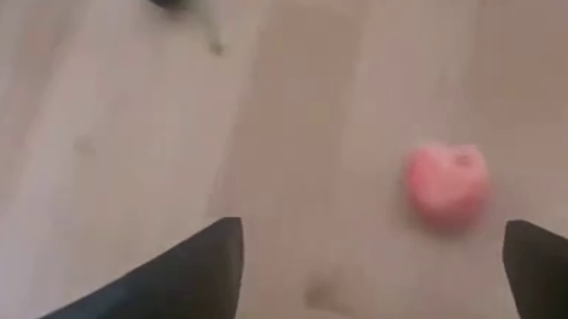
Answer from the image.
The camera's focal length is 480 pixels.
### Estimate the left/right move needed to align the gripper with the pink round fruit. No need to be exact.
right by 1 inch

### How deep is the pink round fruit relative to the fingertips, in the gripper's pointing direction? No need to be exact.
2 inches

